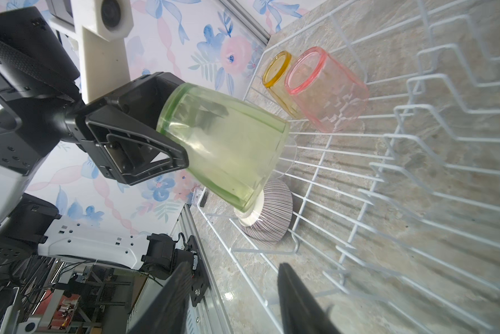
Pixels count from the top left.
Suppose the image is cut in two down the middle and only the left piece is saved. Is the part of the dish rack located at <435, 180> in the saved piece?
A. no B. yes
A

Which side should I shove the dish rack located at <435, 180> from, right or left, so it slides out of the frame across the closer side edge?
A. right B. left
B

